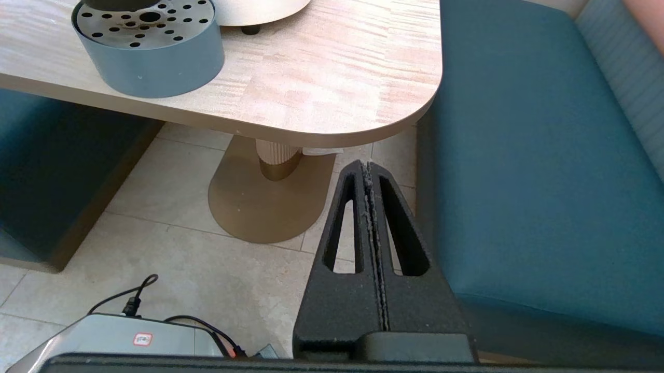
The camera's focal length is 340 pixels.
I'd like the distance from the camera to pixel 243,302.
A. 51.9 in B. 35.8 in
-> B
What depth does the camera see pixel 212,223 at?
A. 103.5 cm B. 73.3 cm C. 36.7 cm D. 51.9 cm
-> A
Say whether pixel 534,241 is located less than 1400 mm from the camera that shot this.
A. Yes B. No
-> A
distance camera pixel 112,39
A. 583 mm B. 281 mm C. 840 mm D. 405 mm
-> B
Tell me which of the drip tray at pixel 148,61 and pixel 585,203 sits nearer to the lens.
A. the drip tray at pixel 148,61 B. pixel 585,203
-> A
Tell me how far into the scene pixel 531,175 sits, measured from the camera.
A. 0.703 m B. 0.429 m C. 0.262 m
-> A
